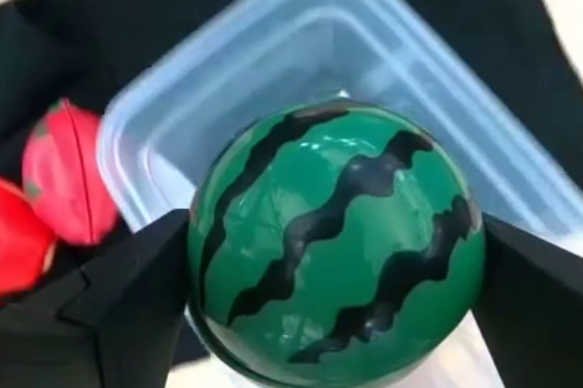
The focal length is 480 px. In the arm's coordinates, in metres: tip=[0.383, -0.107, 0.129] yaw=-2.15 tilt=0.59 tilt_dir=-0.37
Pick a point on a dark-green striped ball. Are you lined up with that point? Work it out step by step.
Dark-green striped ball: at (330, 263)
Spot straight below the gripper: (334, 229)
Offset right in the image ≈ 0.000 m
Offset up in the image ≈ -0.007 m
Image right, in the arm's axes = (cos(yaw), sin(yaw)) = (cos(-2.15), sin(-2.15)) = (-0.547, -0.837)
Image up, in the arm's axes = (-sin(yaw), cos(yaw)) = (0.837, -0.547)
Move = offset right × image right + offset up × image up = 0.000 × (-0.547, -0.837) + (-0.007) × (0.837, -0.547) = (-0.006, 0.004) m
New position = tip + move = (0.383, -0.107) + (-0.006, 0.004) = (0.377, -0.103) m
Distance to move = √((-0.006)² + 0.004²) = 0.007 m
Lined up (within 0.02 m)? 0.007 < 0.02, so yes
